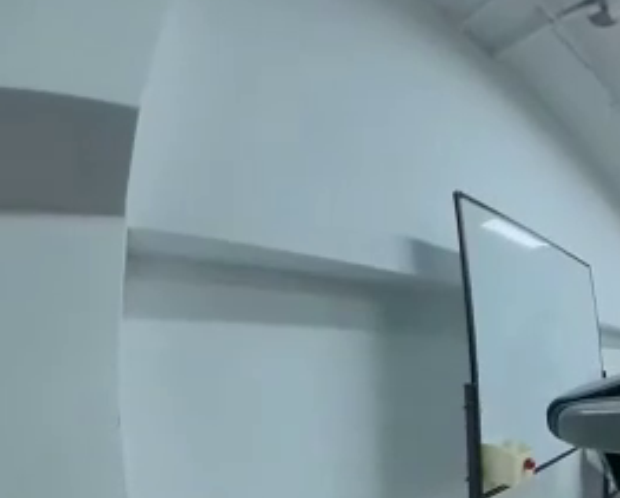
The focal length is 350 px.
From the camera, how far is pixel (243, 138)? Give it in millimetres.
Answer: 901
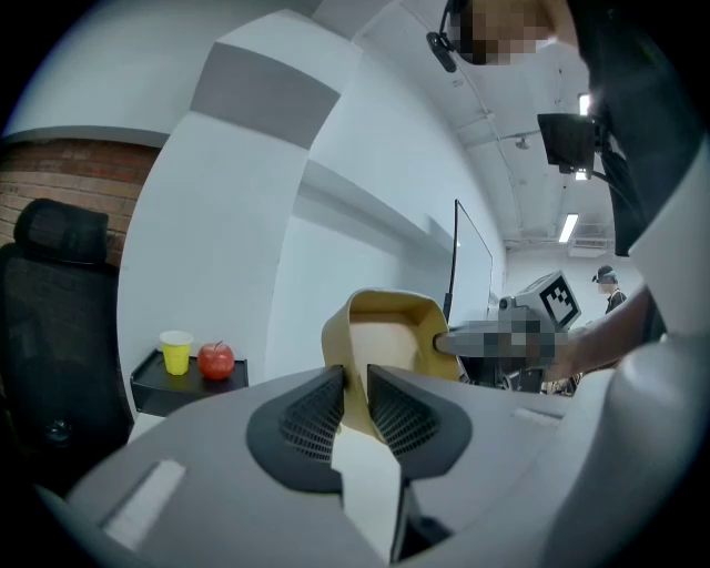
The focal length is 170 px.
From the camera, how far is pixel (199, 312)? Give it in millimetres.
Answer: 311
